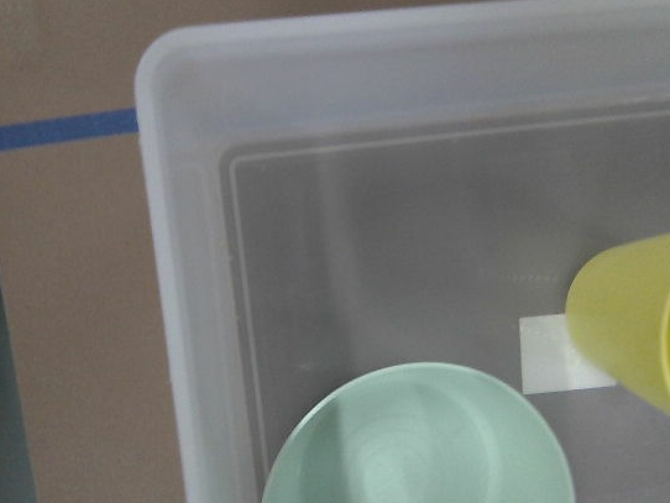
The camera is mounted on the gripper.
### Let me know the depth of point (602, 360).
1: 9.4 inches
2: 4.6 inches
1

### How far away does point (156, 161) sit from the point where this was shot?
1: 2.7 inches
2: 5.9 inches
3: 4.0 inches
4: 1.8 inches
2

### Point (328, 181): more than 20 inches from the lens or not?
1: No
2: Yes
1

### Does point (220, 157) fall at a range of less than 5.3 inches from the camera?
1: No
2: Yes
1

